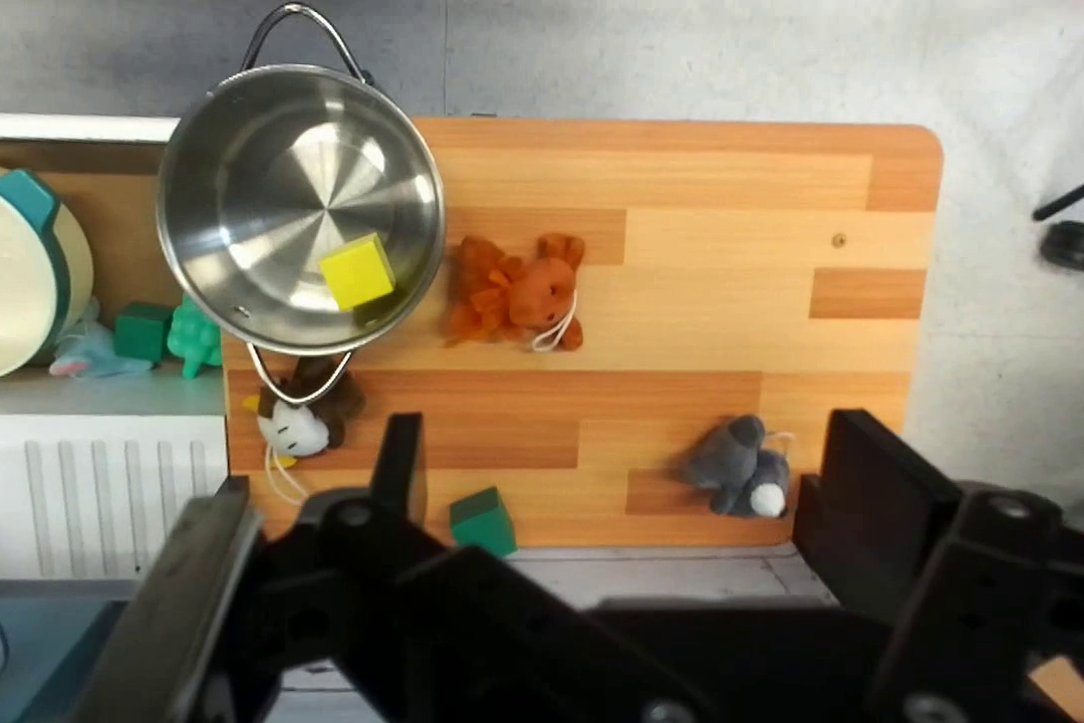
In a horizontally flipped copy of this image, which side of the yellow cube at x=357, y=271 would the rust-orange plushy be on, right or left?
left
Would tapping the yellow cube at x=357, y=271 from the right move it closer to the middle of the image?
no
